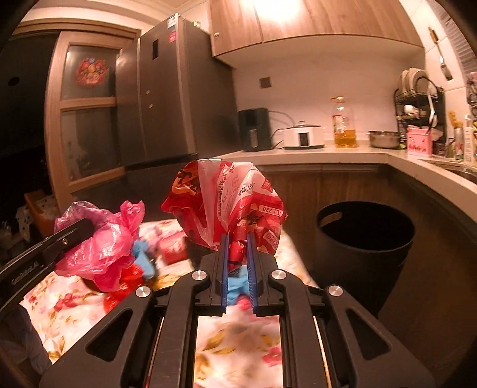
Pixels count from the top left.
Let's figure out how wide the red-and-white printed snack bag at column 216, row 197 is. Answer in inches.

Best guess: 2.1 inches.

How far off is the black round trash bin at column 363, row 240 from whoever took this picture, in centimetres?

39.1 centimetres or so.

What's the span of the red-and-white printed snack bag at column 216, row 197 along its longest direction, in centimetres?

About 9.3 centimetres, I think.

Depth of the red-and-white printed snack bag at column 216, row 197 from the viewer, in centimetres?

About 13.2 centimetres.

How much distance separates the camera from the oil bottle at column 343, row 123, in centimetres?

Around 95.2 centimetres.

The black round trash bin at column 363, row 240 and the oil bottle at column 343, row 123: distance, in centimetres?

I'd say 86.6 centimetres.

